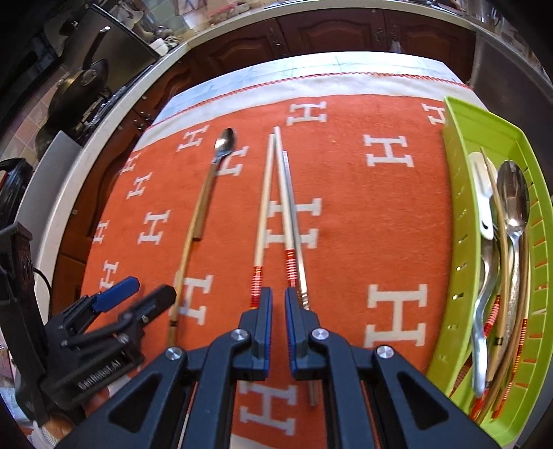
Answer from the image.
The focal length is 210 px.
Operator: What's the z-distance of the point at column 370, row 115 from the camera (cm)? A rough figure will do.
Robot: ~19 cm
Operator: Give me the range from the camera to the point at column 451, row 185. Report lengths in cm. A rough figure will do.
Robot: ~14 cm
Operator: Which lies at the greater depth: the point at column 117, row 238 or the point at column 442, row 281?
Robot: the point at column 117, row 238
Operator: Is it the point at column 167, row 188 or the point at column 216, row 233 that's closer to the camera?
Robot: the point at column 216, row 233
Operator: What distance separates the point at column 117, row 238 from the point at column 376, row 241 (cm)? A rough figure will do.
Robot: ~33 cm
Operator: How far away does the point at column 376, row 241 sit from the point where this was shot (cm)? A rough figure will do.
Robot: ~15 cm
